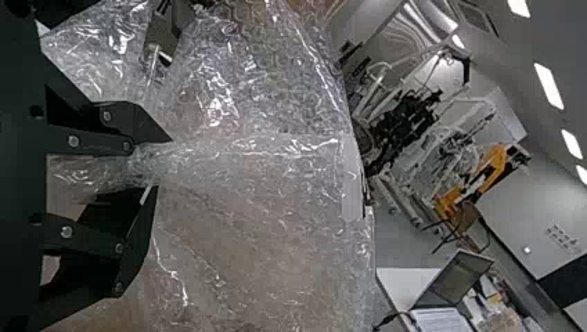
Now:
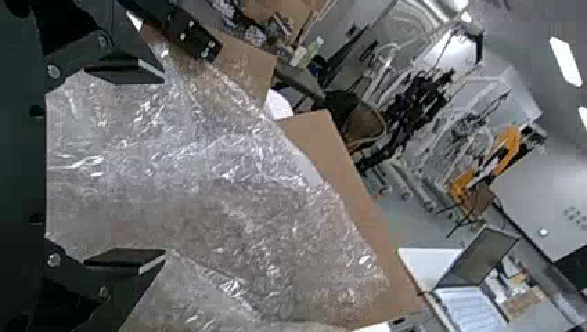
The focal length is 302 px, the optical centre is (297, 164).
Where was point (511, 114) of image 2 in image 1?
[497, 133]
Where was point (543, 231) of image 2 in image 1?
[527, 249]
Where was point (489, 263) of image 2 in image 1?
[466, 284]
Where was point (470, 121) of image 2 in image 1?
[456, 139]
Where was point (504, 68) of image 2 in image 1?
[491, 89]
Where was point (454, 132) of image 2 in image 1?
[442, 149]
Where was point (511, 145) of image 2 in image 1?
[497, 164]
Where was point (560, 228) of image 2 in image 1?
[543, 247]
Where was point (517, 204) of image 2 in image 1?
[502, 221]
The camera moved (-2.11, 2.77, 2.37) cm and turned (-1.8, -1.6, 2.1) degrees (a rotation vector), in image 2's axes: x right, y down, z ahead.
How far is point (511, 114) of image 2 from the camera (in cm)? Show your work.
Match in image 1: (497, 133)
Lens distortion: small
With the camera's turn undone = (497, 133) rotated by (1.8, 1.6, -2.1) degrees = (509, 115)
Parallax in x = 509 - 511 = -2 px, too small to triangulate
Depth by eye ~ 556.4 cm
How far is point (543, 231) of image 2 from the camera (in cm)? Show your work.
Match in image 1: (527, 249)
Lens distortion: small
With the camera's turn undone = (527, 249) rotated by (1.8, 1.6, -2.1) degrees = (542, 232)
Parallax in x = 542 - 543 = -1 px, too small to triangulate
Depth by eye ~ 691.1 cm
